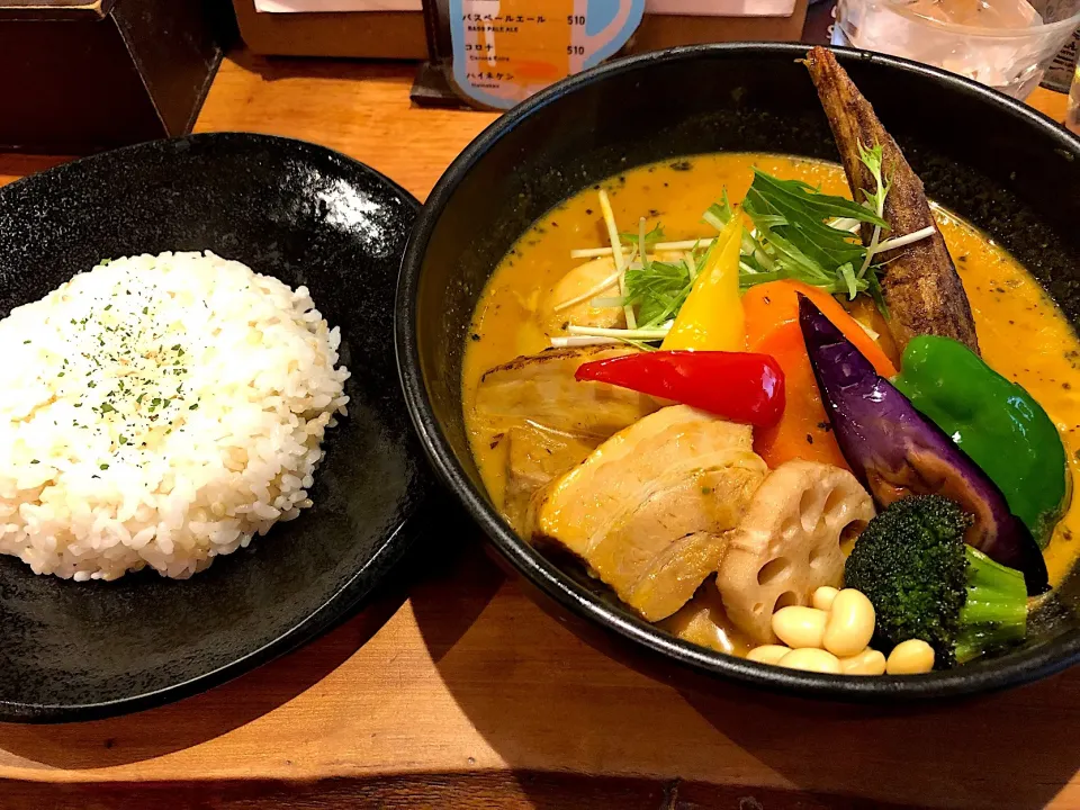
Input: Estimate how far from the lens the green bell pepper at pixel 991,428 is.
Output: roughly 32.2 cm
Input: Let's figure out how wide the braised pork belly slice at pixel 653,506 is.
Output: roughly 4.4 cm
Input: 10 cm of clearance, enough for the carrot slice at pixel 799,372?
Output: yep
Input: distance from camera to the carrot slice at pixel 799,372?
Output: roughly 34.2 cm
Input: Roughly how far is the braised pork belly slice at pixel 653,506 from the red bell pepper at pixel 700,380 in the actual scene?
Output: roughly 3.9 cm
